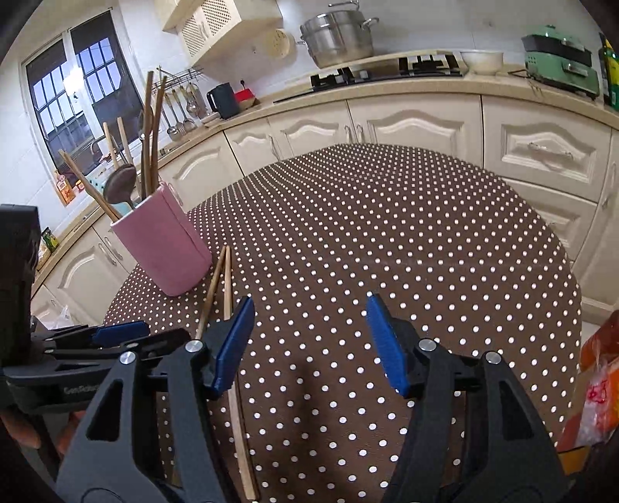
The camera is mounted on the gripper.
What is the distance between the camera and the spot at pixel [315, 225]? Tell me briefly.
Estimated at 0.255 meters.
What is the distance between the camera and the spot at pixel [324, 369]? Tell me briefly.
Estimated at 0.133 meters.
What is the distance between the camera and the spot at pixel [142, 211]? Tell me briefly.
Estimated at 0.185 meters.
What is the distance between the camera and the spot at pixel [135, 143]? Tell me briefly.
Estimated at 1.235 meters.
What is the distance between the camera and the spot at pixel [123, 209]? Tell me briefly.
Estimated at 0.210 meters.
